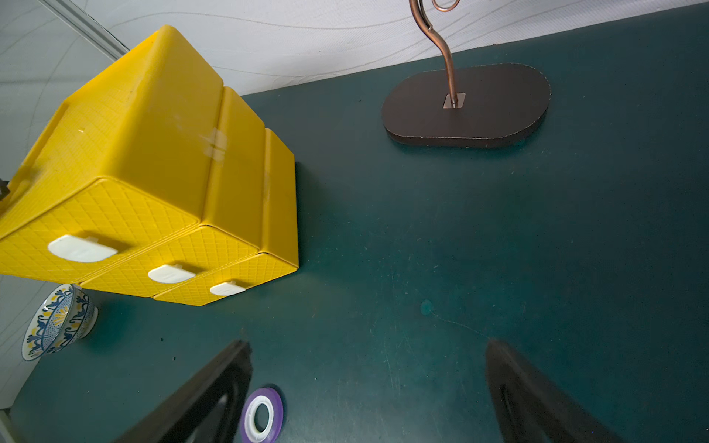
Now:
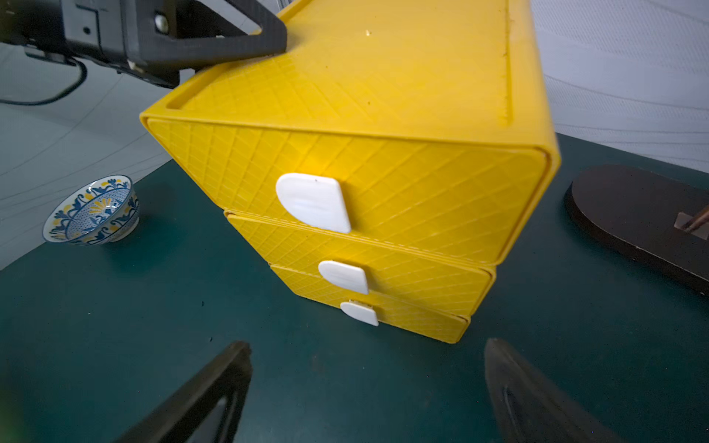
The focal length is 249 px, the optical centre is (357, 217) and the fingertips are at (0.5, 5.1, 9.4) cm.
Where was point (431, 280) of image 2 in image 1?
[205, 246]
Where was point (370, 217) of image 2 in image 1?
[125, 237]
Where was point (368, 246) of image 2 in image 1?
[153, 250]
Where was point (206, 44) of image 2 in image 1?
out of view
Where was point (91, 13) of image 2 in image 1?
out of view
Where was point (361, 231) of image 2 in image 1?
[137, 246]
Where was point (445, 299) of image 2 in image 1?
[231, 250]
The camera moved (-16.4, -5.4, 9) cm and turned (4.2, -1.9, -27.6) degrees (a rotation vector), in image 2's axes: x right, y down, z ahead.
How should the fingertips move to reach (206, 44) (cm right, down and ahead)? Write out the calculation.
Match in image 1: out of view, so can't triangulate
Depth ≈ 13.9 cm
Right of the camera ≈ -8.5 cm
Down from the camera ≈ -9.1 cm
Offset = (right, down, depth) - fingertips = (-8.5, -9.1, 13.9) - (0.5, 5.1, 9.4) = (-9.0, -14.2, 4.5) cm
Would the fingertips close on that exact spot? no
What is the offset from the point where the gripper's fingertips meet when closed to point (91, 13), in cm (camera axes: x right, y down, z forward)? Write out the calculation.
Match in image 1: out of view, so can't triangulate
Depth ≈ 13.8 cm
Right of the camera ≈ -14.9 cm
Down from the camera ≈ -10.6 cm
Offset = (right, down, depth) - fingertips = (-14.9, -10.6, 13.8) - (0.5, 5.1, 9.4) = (-15.4, -15.7, 4.4) cm
Would the fingertips close on that exact spot? no
